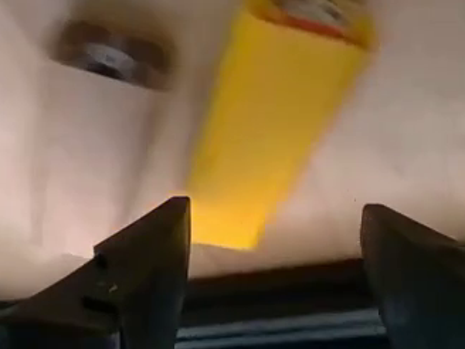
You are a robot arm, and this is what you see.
**Find the depth of the yellow block. [millimetres] Answer in JSON.**
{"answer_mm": 93}

**how much do we translate the arm in the plane normal to the approach direction to target the yellow block
[millimetres] Answer in JSON. Positive means left and down.**
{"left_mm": 6, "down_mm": -30}

